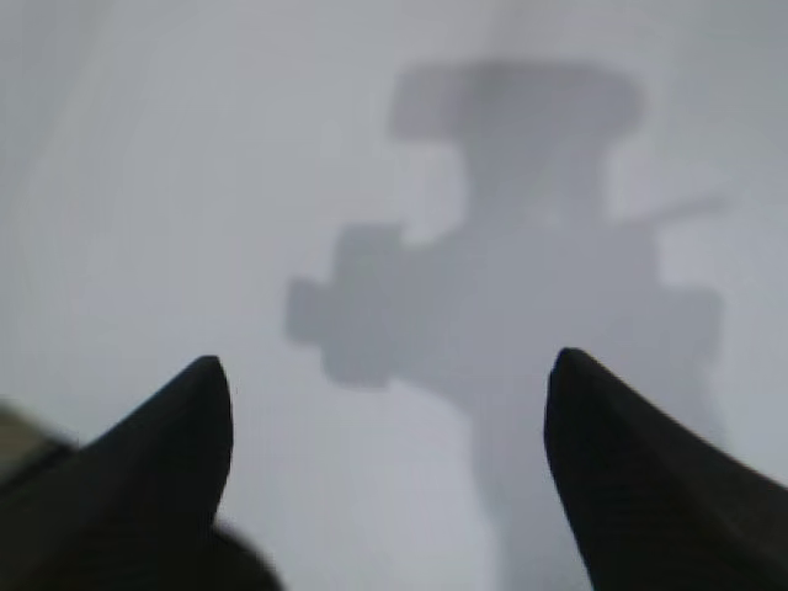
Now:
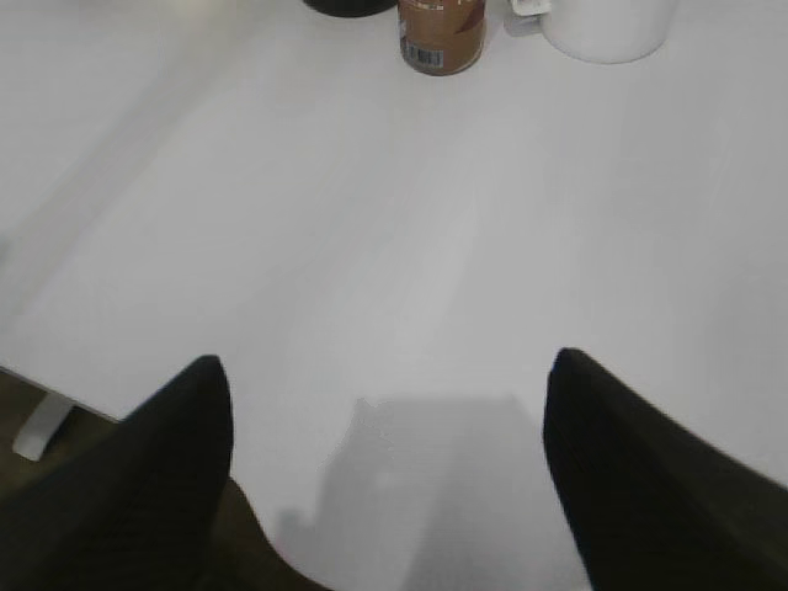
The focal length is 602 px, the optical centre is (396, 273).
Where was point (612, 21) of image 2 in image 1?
out of view
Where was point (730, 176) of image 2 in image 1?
out of view
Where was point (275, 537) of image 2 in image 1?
out of view
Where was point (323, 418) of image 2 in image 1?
out of view
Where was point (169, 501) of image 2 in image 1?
on the gripper
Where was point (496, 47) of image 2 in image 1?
out of view
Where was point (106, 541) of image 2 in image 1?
on the gripper
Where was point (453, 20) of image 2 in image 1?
out of view
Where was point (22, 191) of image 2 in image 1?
out of view
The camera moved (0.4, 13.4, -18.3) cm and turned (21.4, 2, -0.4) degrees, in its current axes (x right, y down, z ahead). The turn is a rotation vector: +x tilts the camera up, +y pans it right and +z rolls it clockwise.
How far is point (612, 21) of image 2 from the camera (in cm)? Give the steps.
Match in image 1: out of view, so can't triangulate
Estimated depth ≈ 36.9 cm
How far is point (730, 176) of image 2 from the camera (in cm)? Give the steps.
Match in image 1: out of view, so can't triangulate
Estimated depth ≈ 33.3 cm
